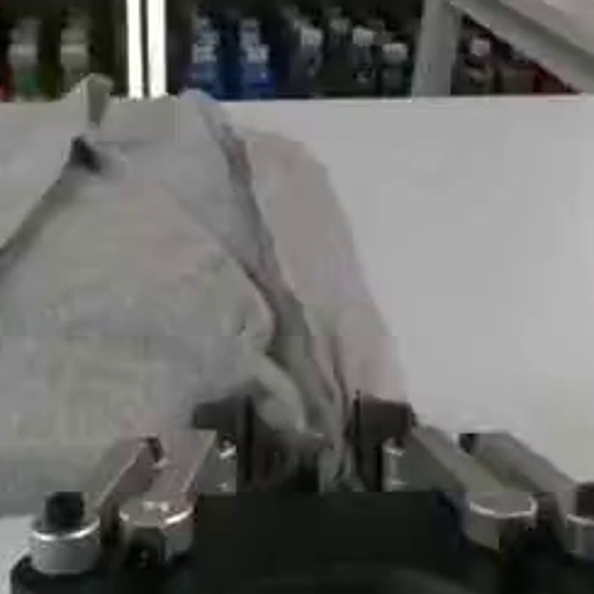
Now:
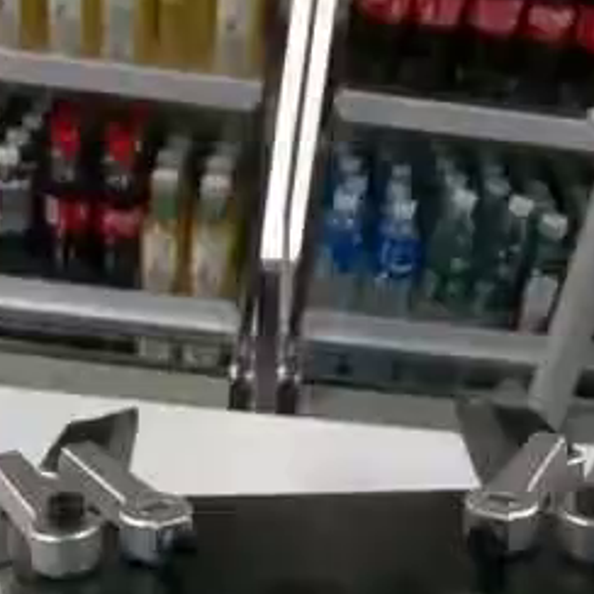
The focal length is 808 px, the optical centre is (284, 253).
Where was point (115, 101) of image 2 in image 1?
out of view
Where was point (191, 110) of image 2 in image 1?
out of view
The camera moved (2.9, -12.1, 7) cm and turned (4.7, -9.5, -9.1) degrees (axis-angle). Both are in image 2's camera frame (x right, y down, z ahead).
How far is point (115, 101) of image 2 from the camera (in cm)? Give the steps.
Same point in image 1: out of view, so can't triangulate
Estimated depth ≈ 123.0 cm
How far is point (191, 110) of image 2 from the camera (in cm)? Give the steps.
Same point in image 1: out of view, so can't triangulate
Estimated depth ≈ 126.0 cm
